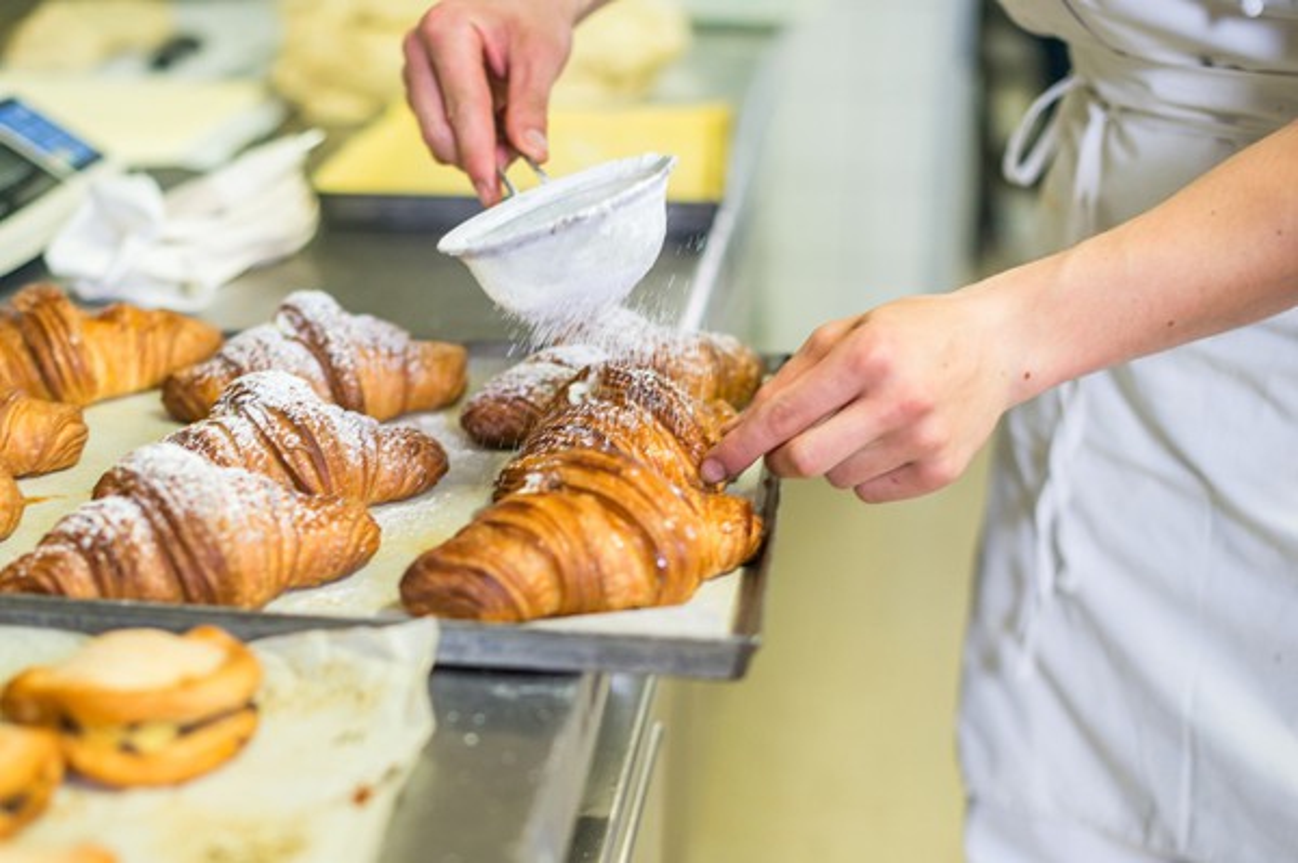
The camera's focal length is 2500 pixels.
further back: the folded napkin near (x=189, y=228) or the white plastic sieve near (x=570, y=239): The folded napkin
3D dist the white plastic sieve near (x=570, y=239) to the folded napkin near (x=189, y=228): 52cm
